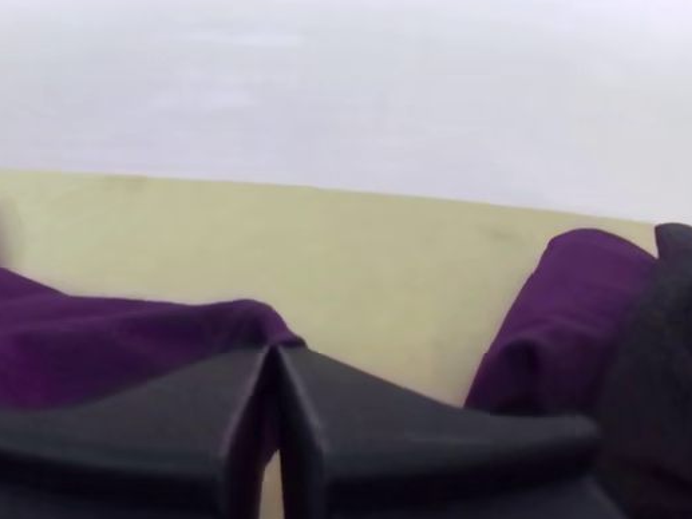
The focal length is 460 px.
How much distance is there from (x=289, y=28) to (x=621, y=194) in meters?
0.44

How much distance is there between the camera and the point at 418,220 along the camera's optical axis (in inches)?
13.84

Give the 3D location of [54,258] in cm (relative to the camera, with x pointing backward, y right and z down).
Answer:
(-27.6, -20.3, 0.2)

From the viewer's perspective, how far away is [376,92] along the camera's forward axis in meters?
0.43

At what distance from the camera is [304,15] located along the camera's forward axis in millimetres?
373

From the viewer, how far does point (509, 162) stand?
48.1cm

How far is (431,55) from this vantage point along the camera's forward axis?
1.314ft

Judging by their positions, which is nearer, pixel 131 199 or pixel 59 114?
pixel 131 199

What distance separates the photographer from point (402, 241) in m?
0.33

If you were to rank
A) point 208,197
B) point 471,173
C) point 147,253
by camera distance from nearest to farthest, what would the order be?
point 147,253, point 208,197, point 471,173

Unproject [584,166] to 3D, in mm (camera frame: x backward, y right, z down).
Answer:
(-482, 283, -103)

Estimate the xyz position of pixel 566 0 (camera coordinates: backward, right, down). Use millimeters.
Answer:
(-356, 223, -240)

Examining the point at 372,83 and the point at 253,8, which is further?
the point at 372,83

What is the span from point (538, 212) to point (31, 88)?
53.7 cm

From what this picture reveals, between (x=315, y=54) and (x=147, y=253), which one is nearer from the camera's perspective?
(x=147, y=253)

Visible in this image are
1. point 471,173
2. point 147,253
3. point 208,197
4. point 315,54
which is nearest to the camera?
point 147,253

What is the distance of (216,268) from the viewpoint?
0.29 metres

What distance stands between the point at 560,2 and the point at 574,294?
0.31 m

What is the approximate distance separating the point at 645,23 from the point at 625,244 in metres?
0.28

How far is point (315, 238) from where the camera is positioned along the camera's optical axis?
32.3 centimetres

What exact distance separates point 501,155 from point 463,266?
213 mm

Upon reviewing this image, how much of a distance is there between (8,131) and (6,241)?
0.846 feet

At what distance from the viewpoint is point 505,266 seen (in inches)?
12.77
